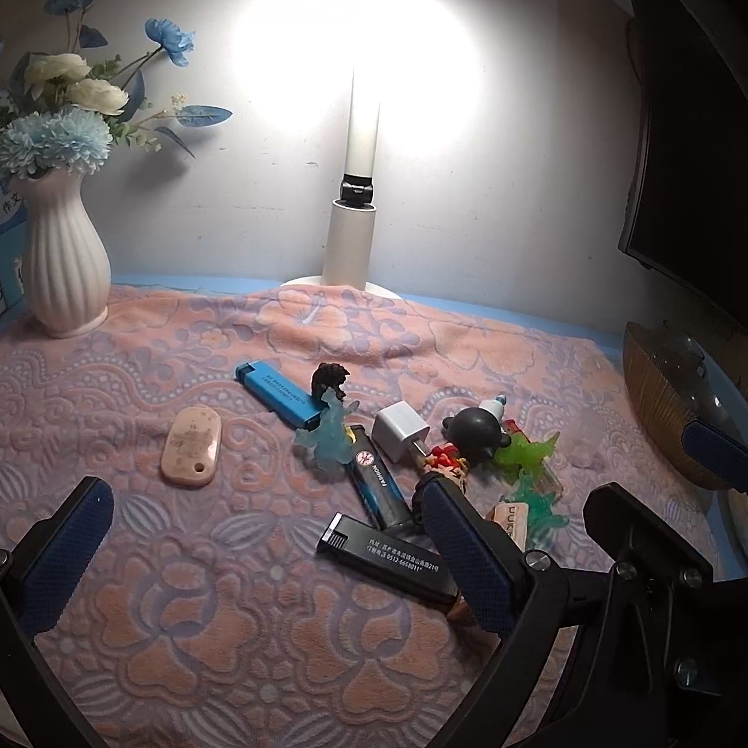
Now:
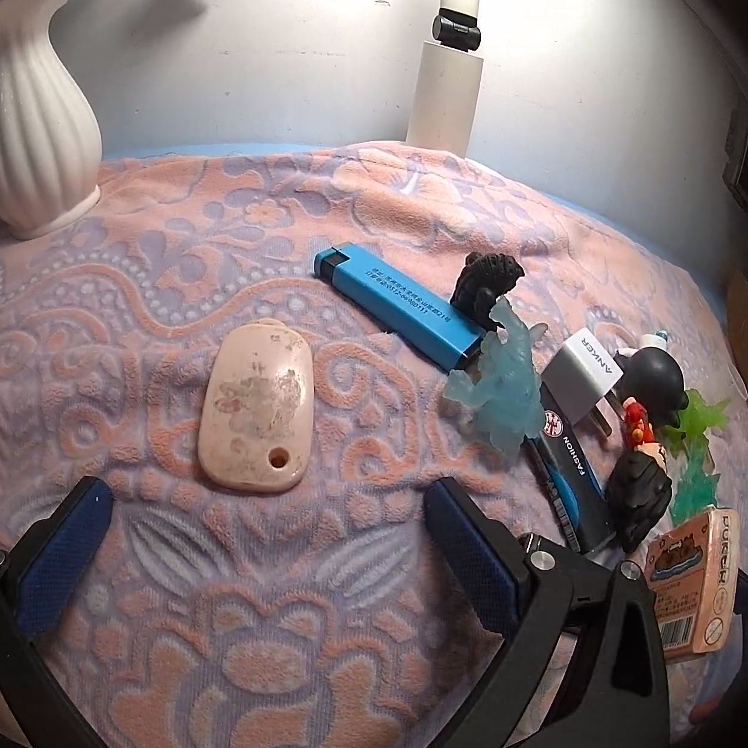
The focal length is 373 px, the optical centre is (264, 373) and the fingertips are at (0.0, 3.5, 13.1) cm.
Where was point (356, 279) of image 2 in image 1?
[256, 382]
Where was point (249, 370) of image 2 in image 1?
[188, 428]
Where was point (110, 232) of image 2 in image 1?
[116, 344]
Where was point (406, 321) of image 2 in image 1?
[280, 405]
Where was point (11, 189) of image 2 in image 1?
[53, 305]
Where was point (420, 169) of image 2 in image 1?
[321, 303]
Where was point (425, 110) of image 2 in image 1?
[333, 255]
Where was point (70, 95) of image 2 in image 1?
[93, 243]
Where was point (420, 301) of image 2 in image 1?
[290, 393]
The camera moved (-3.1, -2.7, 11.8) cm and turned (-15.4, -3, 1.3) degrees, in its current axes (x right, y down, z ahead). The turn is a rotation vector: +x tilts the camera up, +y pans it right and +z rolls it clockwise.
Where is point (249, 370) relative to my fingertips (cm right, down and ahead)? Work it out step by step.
Same point in image 1: (188, 428)
Lens distortion: small
With the camera's turn undone = (188, 428) rotated by (15.4, 3, -1.3) degrees = (209, 329)
Parallax in y = 329 - 370 = -41 px
Pixels from centre = 329 - 373 = -44 px
Depth = (focal length * move down - pixels from centre * move ahead) / parallax = (373 * (-2.7) - (-44) * 11.8) / (-41) = (-1007.1 - (-519.2)) / (-41) = -487.9 / (-41) = 11.9 cm
Right of the camera = (x - centre x) * depth / focal length = (249 - 264) * 11.9 / 373 = -0.5 cm
Down from the camera = (y - centre y) * depth / focal length = (370 - 373) * 11.9 / 373 = -0.1 cm
Offset = (right, down, depth) - fingertips = (-0.5, -0.1, 11.9) - (0.0, 3.5, 13.1) = (-0.5, -3.6, -1.2) cm
Between the fingers? no
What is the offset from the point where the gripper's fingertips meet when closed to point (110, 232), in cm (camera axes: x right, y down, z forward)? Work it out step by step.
Same point in image 1: (116, 344)
Lens distortion: too large to triangulate
Depth: about 18.8 cm
Right of the camera: about -8.8 cm
Down from the camera: about -8.0 cm
Offset = (right, down, depth) - fingertips = (-8.8, -8.0, 18.8) - (0.0, 3.5, 13.1) = (-8.8, -11.5, 5.7) cm
Between the fingers? no
